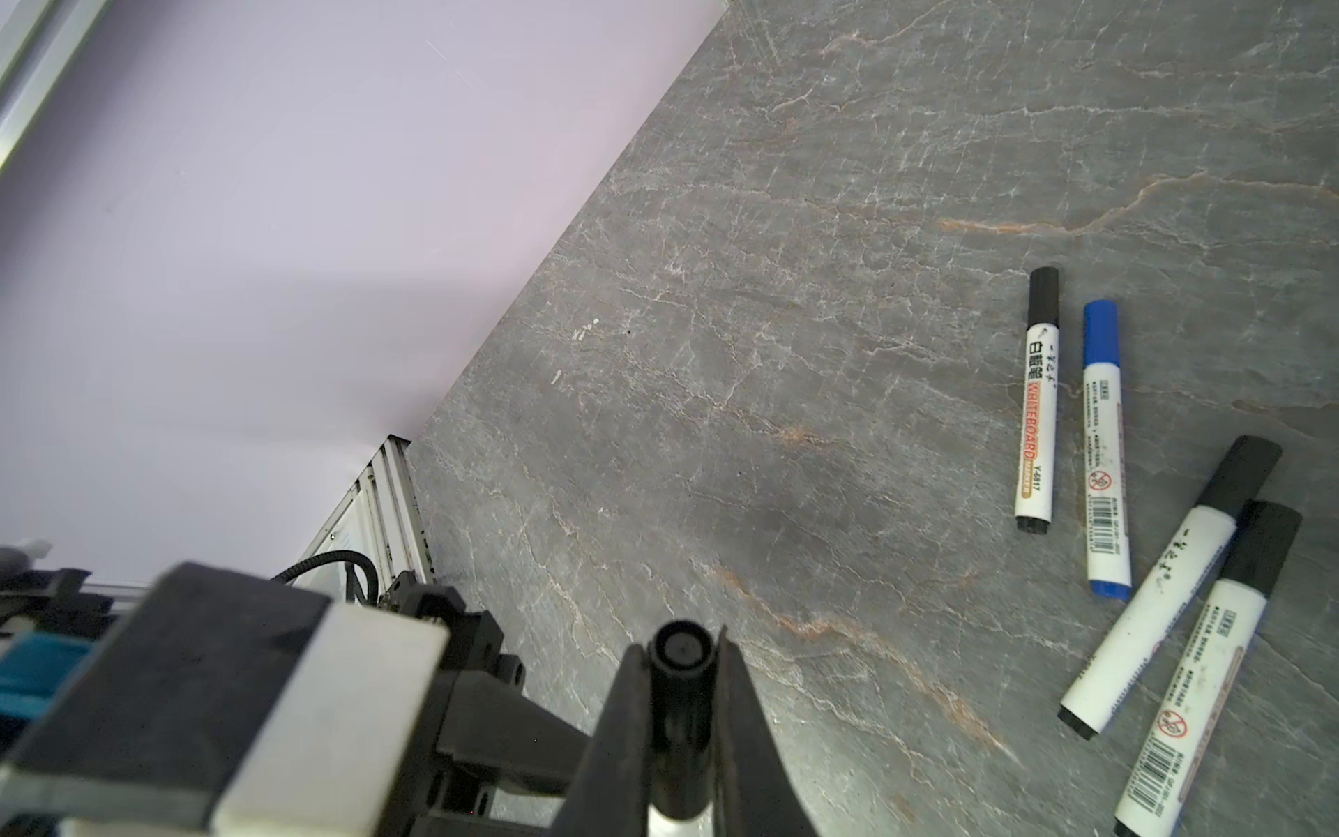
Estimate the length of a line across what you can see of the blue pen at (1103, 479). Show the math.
Actual size ≈ 13.7 cm
Opposite edges: (1094, 301), (1110, 596)
Size in pixels = √((1110 - 1094)² + (596 - 301)²) = 295 px
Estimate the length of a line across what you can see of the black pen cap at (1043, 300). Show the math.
Actual size ≈ 3.2 cm
Opposite edges: (1043, 323), (1044, 267)
Size in pixels = √((1044 - 1043)² + (323 - 267)²) = 56 px
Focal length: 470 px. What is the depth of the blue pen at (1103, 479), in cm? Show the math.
Distance from the camera = focal length · actual size / size in pixels = 470 · 13.7 / 295 = 21.8 cm
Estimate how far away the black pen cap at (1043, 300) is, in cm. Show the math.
Distance from the camera = focal length · actual size / size in pixels = 470 · 3.2 / 56 = 26.9 cm
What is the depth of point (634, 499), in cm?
37.9
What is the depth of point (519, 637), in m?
0.395
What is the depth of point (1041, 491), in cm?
22.7
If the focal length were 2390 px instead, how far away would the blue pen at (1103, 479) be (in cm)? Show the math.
Distance from the camera = focal length · actual size / size in pixels = 2390 · 13.7 / 295 = 111.0 cm
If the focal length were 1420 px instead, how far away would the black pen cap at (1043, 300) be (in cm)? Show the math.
Distance from the camera = focal length · actual size / size in pixels = 1420 · 3.2 / 56 = 81.1 cm
